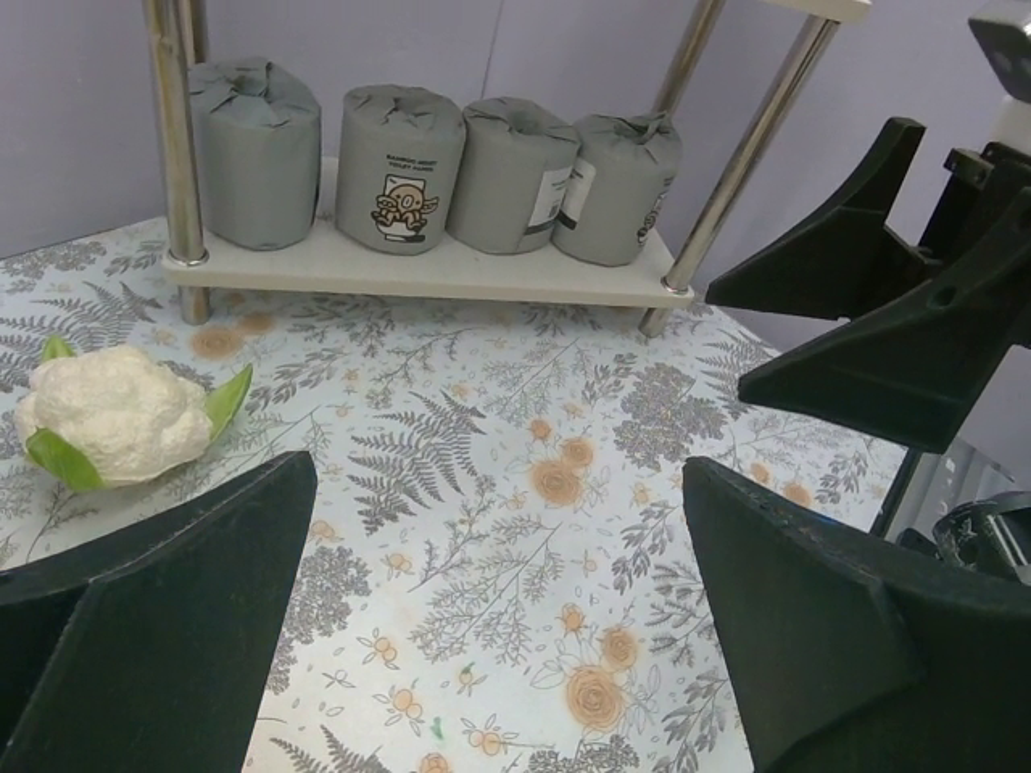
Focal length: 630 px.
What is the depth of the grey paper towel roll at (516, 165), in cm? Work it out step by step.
True size ≈ 14.4 cm
Edge pixels: (503, 253), (526, 100)
Apparent size = √((526 - 503)² + (253 - 100)²) = 155 px
Depth = focal length × true size / apparent size = 630 × 14.4 / 155 = 58.5 cm
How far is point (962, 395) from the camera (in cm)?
23.9
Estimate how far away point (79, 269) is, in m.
0.556
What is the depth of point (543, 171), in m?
0.557
